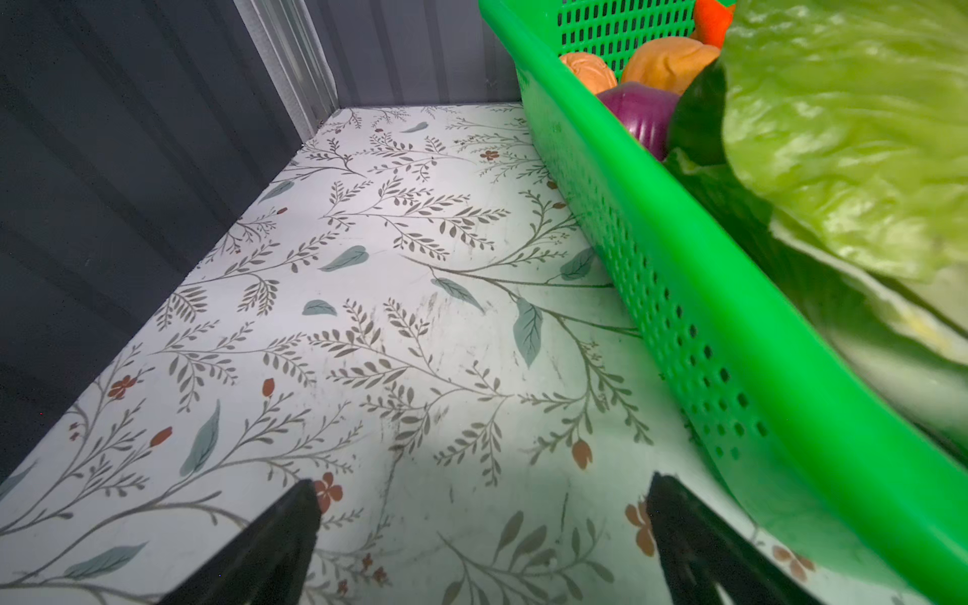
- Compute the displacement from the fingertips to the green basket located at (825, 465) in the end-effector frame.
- 52 mm to the right, 45 mm up, 27 mm back
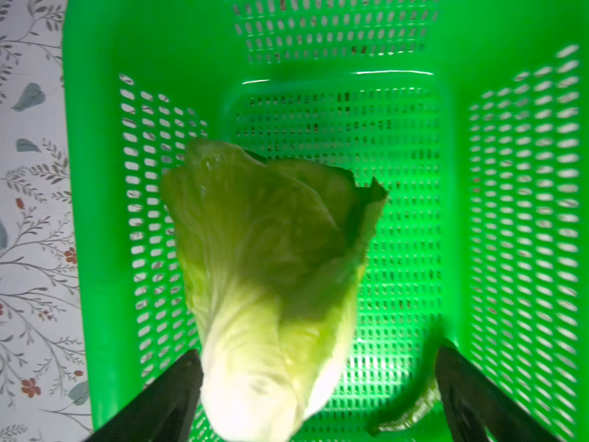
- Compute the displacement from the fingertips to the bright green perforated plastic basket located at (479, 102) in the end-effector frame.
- 122 mm to the right, 79 mm up, 138 mm forward
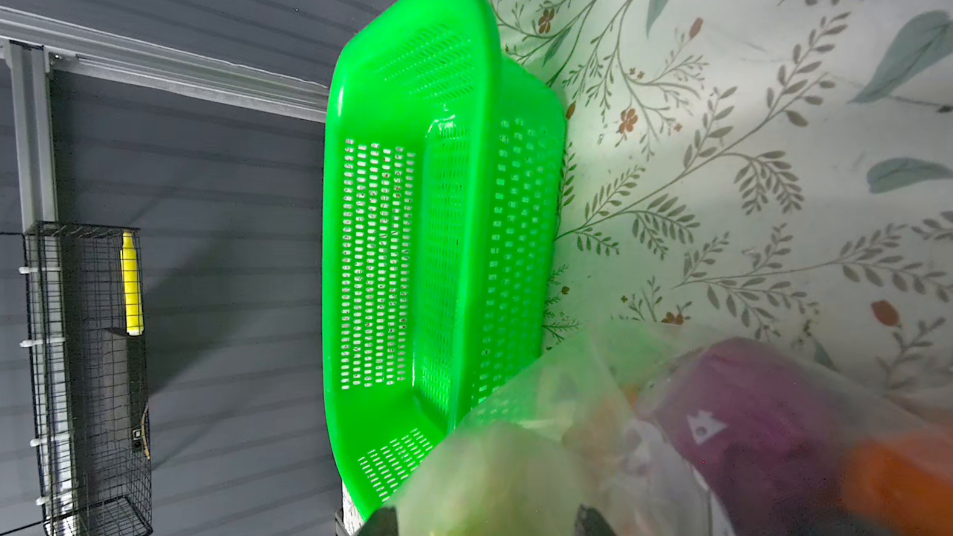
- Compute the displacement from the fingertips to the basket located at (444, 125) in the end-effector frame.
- 36 mm to the left, 50 mm up, 363 mm forward
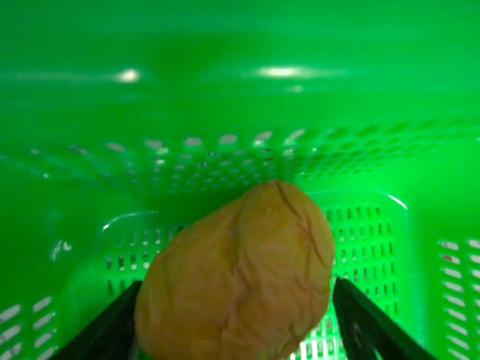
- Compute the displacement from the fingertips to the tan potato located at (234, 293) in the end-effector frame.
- 1 mm to the left, 22 mm up, 15 mm back
